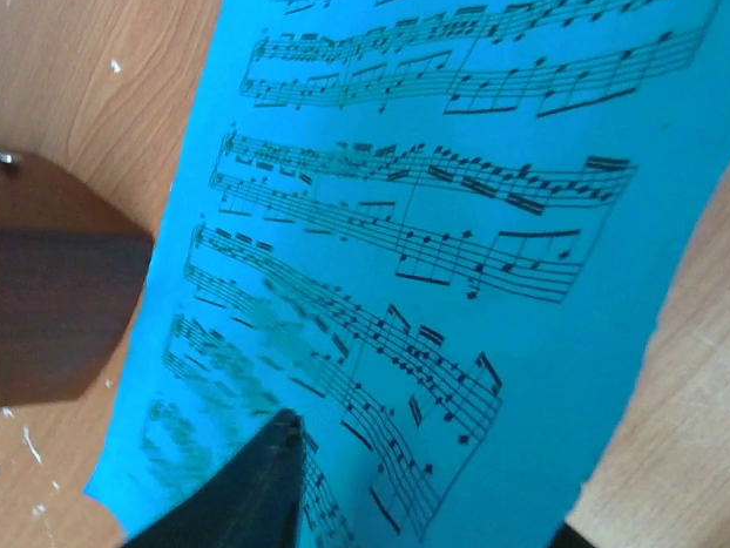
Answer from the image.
### So is the spot at column 53, row 300 further from the camera than 30 cm, would you say?
Options: Yes | No
No

### Compute the depth of the spot at column 657, row 381 in camera coordinates.
Options: 13.8 cm | 7.0 cm | 53.6 cm | 27.2 cm
13.8 cm

### Am I right that the spot at column 110, row 507 is closer to the camera than the spot at column 286, row 255, or not?
Options: Yes | No
No

### Checking: how far is the spot at column 268, row 239 from my camera right now?
Options: 16.6 cm | 8.2 cm | 11.7 cm | 23.7 cm
16.6 cm

